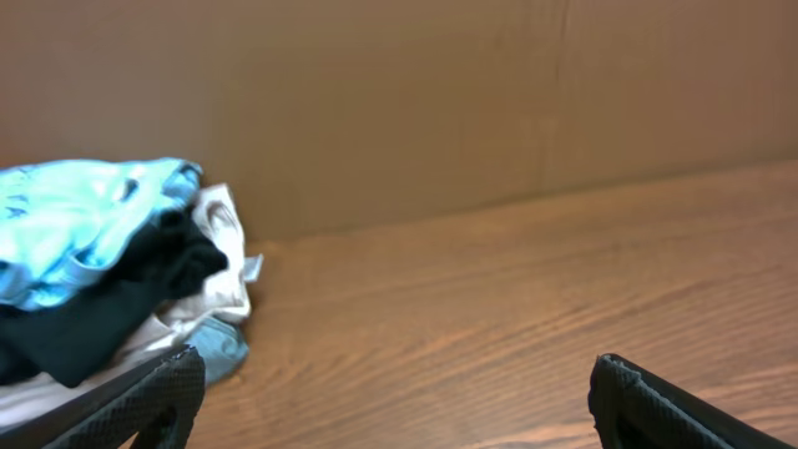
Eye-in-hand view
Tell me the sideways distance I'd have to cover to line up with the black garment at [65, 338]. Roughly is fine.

left 25 centimetres

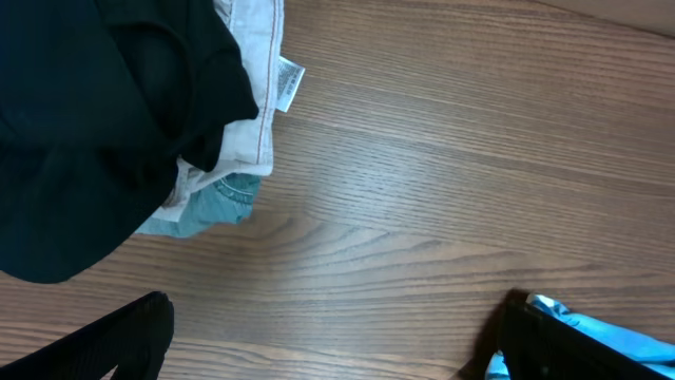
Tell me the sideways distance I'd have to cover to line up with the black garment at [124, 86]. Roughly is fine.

left 10 centimetres

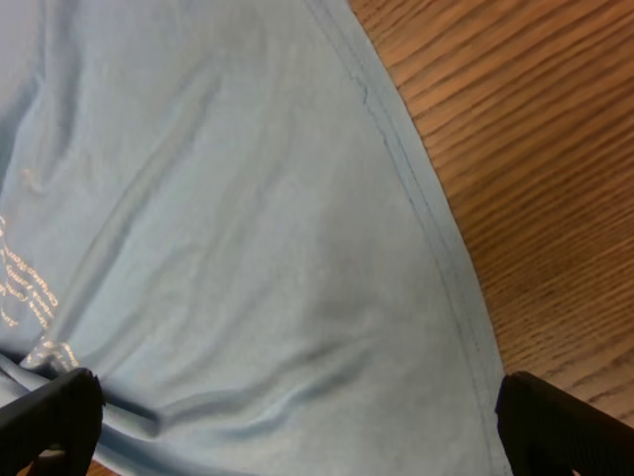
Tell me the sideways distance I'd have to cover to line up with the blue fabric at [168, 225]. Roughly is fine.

left 7 centimetres

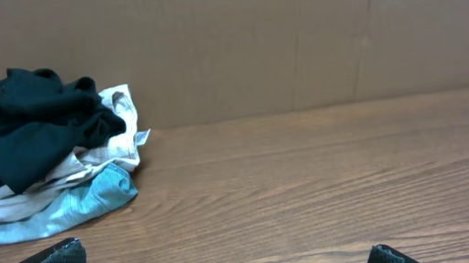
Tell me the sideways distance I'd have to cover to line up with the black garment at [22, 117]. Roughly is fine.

left 24 centimetres

